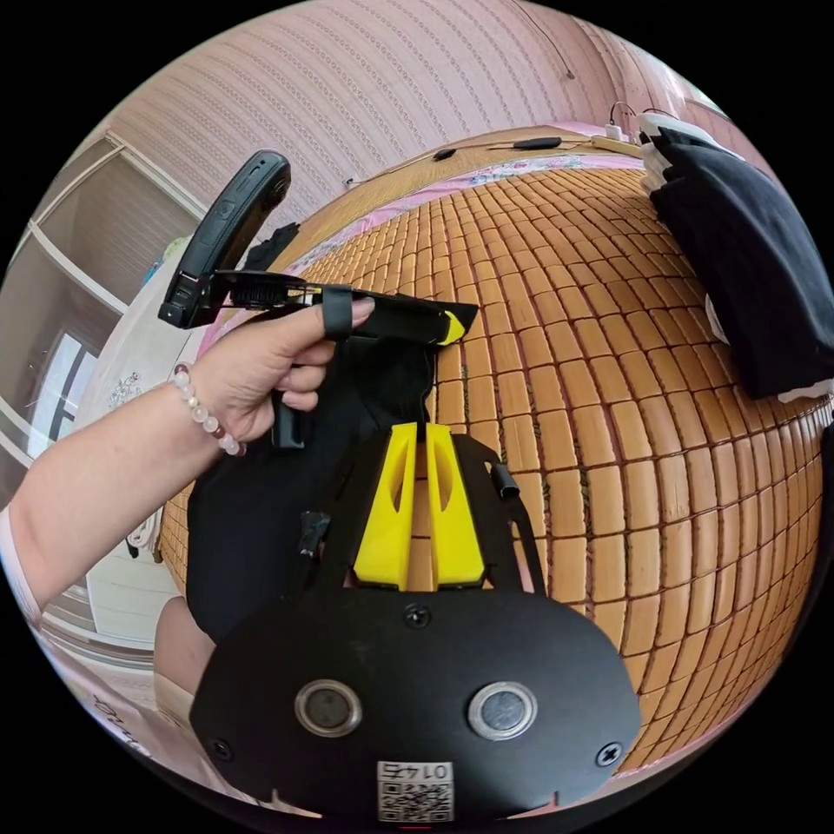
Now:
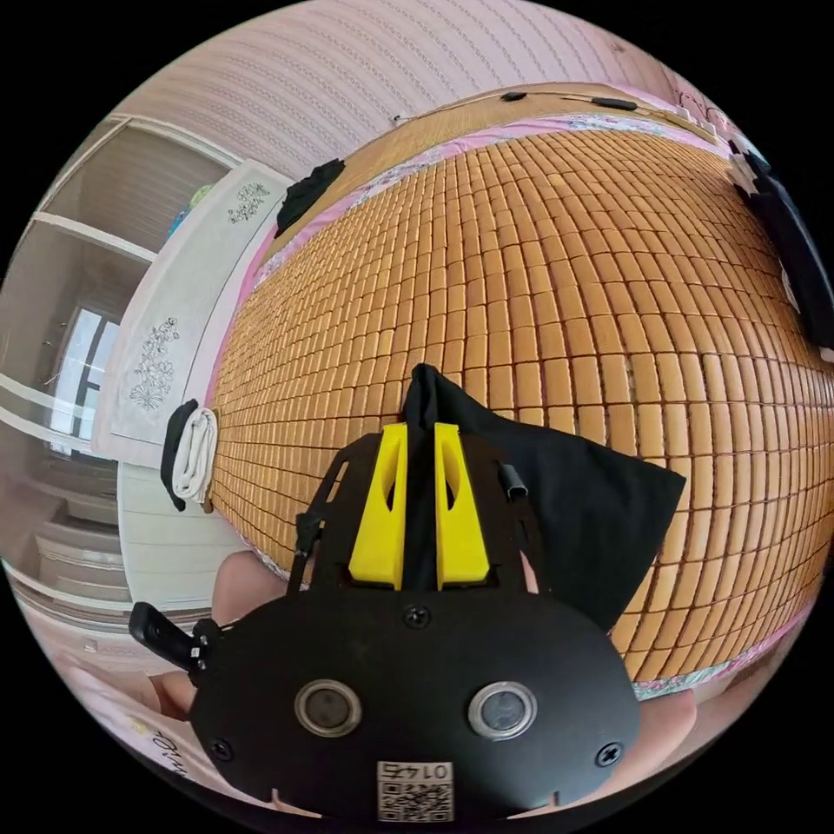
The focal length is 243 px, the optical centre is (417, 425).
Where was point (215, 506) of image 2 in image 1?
[164, 557]
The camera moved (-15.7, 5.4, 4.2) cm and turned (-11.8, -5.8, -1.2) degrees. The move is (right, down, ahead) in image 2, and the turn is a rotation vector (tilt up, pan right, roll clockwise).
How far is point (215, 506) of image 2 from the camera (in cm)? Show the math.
Same point in image 1: (164, 557)
Lens distortion: too large to triangulate
Depth by eye: about 49.1 cm
